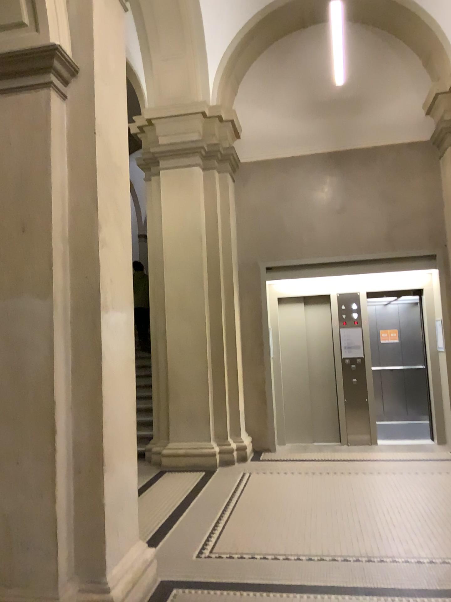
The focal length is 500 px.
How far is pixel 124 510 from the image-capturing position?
3.01 meters

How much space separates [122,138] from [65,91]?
57cm

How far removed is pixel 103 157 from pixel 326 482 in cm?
376

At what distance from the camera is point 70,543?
2736 mm

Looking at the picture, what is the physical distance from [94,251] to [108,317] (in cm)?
40

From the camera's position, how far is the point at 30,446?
267 cm

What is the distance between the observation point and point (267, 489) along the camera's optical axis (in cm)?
497

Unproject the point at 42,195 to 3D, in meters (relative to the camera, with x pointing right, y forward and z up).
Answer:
(-1.03, 2.82, 0.56)

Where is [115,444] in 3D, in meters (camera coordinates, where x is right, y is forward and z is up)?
(-0.66, 3.01, -0.90)

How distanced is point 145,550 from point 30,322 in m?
1.74

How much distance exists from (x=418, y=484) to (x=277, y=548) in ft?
5.78

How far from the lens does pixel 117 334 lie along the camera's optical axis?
312 centimetres

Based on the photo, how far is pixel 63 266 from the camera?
9.16 ft

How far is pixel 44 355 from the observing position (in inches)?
106

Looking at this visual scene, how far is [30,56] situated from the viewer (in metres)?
2.84

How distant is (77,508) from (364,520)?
2.47 m

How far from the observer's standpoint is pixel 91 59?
308 cm

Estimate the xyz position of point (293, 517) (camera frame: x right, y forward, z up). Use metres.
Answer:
(0.59, 4.24, -1.89)
